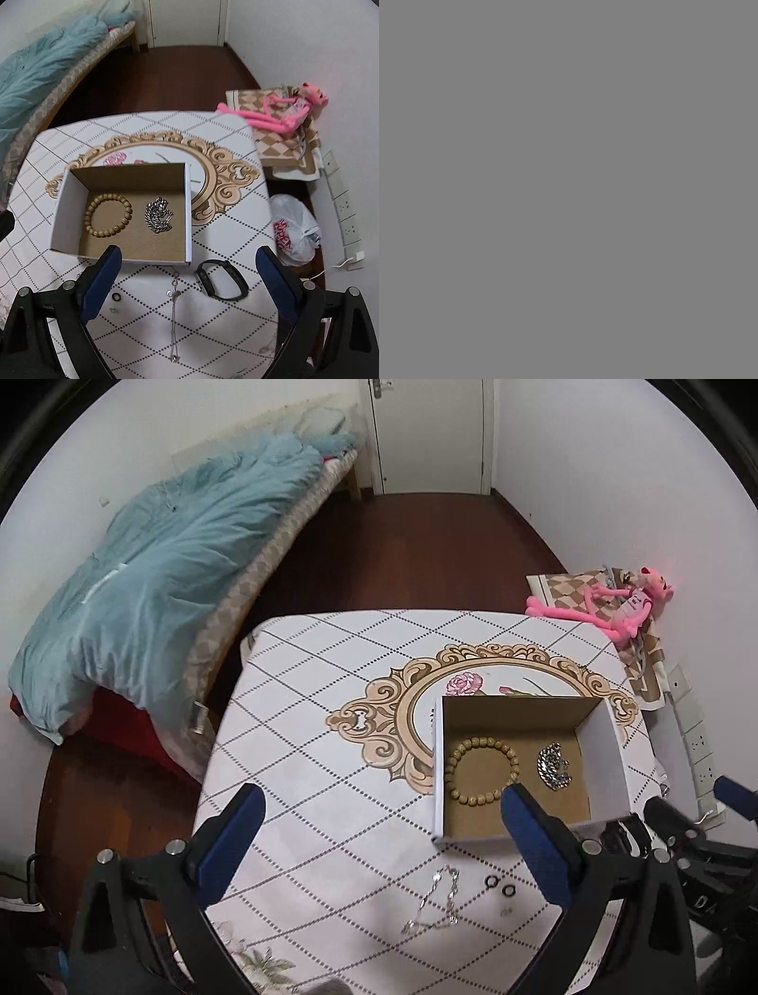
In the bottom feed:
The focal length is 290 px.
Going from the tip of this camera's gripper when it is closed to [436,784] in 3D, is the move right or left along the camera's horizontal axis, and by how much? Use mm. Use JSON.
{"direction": "right", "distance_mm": 42}

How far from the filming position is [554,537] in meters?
1.094

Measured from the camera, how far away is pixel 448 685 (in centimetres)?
34.4

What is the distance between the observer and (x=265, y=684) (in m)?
0.373

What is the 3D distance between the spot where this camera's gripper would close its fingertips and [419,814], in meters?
0.161

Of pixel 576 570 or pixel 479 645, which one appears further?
pixel 576 570

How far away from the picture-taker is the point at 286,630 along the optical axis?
1.401 feet

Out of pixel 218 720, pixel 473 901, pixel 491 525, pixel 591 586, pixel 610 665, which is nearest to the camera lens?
pixel 473 901

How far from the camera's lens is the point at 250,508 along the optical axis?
55.2 centimetres

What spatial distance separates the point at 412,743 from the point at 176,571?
1.526 ft

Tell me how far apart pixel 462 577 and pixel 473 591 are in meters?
0.104

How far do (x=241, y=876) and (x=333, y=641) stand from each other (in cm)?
32.4

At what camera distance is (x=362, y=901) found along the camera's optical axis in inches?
8.84

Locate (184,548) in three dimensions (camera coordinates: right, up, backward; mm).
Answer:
(-367, 286, -395)

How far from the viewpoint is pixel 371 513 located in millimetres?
1701

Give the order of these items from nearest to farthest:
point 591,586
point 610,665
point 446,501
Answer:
point 610,665
point 591,586
point 446,501

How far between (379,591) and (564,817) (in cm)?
112.3

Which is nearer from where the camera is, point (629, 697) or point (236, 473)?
point (629, 697)

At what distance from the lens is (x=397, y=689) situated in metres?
0.348

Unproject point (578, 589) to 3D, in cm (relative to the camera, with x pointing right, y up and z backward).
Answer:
(64.0, 36.3, -73.2)

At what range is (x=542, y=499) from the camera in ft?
3.624

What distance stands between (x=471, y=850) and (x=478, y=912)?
0.066 meters

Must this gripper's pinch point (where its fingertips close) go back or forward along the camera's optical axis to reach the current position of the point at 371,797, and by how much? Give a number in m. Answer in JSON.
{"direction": "forward", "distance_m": 0.151}

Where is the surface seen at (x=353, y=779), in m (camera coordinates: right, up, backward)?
(-0.029, -0.081, -0.293)

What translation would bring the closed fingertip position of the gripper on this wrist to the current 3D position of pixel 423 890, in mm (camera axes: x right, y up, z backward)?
(39, -140, -95)

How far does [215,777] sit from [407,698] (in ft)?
0.830

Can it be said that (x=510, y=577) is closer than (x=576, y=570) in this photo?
No
